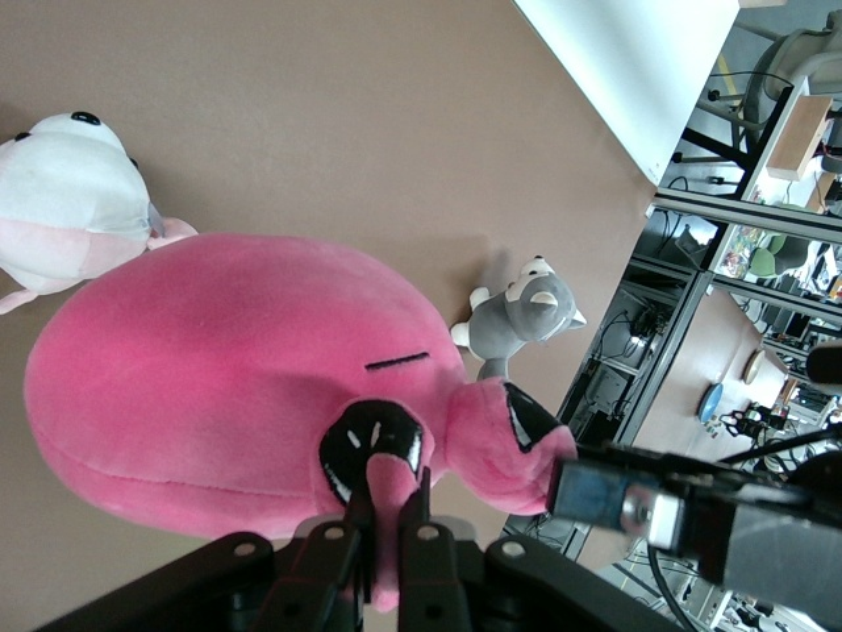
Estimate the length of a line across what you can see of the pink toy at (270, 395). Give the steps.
True size ≈ 18.2 cm
Opposite edges: (54, 319), (546, 492)
Size in pixels = √((546 - 54)² + (492 - 319)²) = 522 px
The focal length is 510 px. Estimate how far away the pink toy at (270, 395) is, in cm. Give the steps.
Depth = focal length · true size / size in pixels = 510 · 18.2 / 522 = 17.8 cm
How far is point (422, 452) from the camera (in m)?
0.157
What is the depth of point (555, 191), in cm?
92.4
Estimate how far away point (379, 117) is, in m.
0.628
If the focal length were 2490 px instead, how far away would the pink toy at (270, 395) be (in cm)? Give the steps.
Depth = focal length · true size / size in pixels = 2490 · 18.2 / 522 = 86.8 cm
